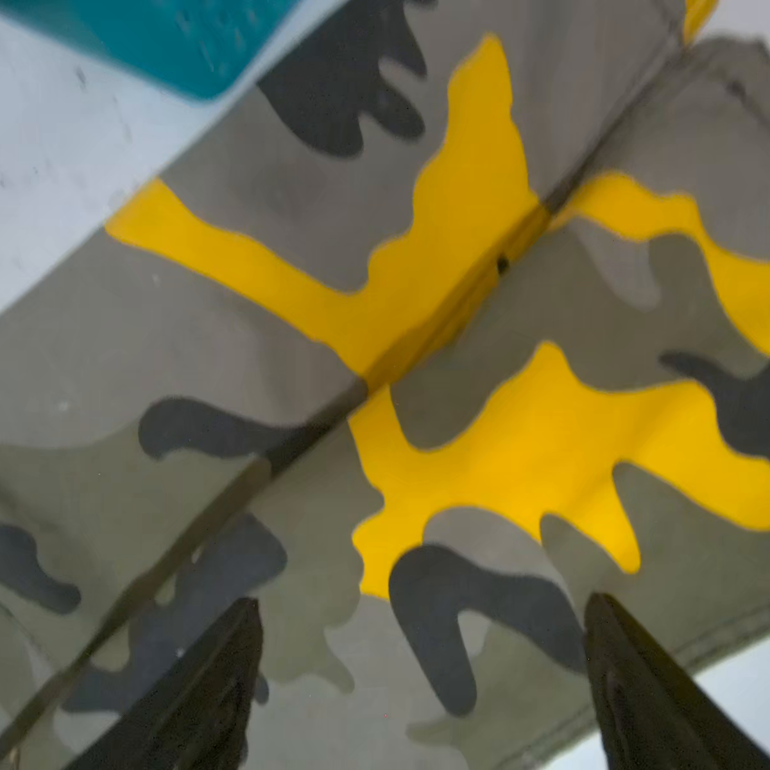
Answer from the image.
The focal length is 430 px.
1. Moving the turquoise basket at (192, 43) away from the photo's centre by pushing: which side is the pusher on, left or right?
right
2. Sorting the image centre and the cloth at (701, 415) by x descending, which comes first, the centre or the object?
the object
